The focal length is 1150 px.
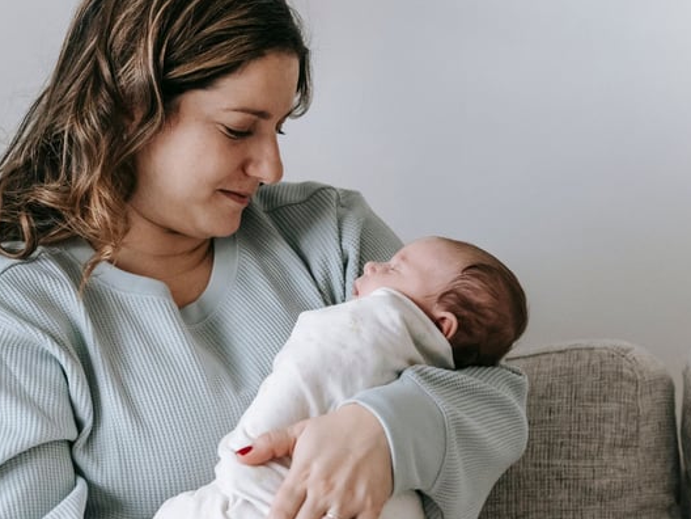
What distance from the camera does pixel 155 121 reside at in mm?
1526

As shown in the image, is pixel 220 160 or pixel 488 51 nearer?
pixel 220 160

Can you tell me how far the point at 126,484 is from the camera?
1.47m

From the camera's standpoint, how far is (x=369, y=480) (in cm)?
135

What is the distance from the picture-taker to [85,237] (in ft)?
5.19

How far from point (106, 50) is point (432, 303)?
55cm

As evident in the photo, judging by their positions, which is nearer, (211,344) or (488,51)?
(211,344)

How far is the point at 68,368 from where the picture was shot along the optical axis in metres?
1.44

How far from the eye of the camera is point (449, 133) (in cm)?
229

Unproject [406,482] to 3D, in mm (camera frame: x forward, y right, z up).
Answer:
(1405, 74, -272)

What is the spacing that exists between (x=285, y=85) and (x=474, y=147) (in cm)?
79

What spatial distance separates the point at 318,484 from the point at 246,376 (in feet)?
0.97

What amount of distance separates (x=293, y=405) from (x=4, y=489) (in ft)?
1.16

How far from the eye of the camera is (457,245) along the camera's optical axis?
5.08 ft

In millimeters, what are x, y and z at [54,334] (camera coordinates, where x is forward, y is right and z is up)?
(1456, -368, -95)

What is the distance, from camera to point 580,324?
2.35 meters

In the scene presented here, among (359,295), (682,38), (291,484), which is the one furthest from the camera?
(682,38)

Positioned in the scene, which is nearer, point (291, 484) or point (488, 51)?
point (291, 484)

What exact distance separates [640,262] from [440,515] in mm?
956

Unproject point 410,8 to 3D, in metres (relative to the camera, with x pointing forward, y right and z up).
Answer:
(2.25, 0.13, 0.49)

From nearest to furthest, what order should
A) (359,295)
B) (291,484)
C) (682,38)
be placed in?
1. (291,484)
2. (359,295)
3. (682,38)

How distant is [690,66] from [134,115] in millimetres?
1168

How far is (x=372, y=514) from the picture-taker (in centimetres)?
135
